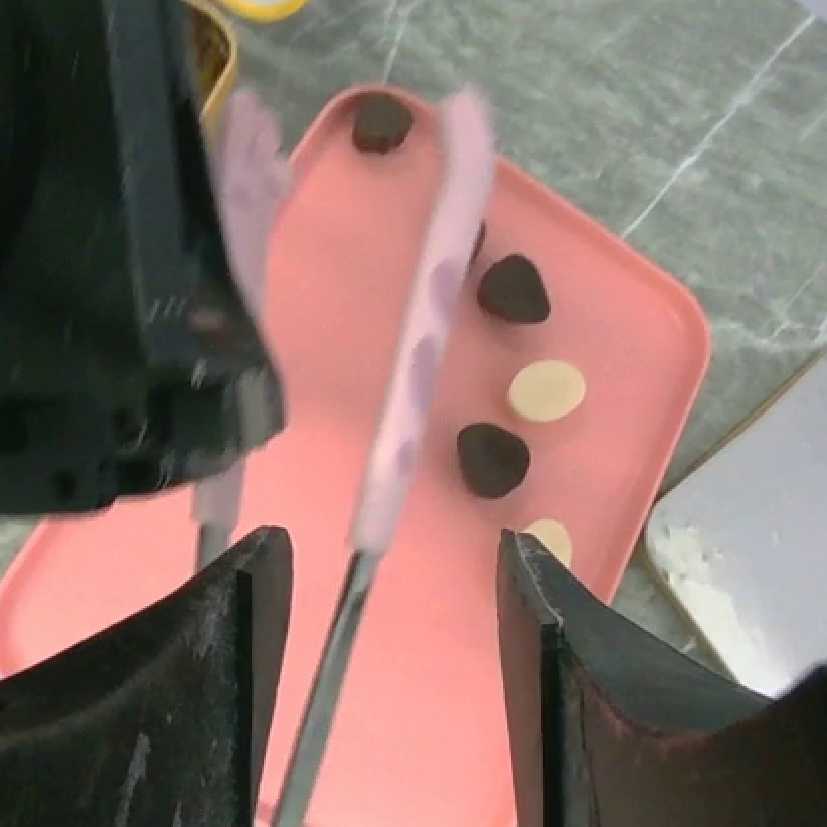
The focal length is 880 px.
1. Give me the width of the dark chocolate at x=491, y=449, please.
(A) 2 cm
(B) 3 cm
B
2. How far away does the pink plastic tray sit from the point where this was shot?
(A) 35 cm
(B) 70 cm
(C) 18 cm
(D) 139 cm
A
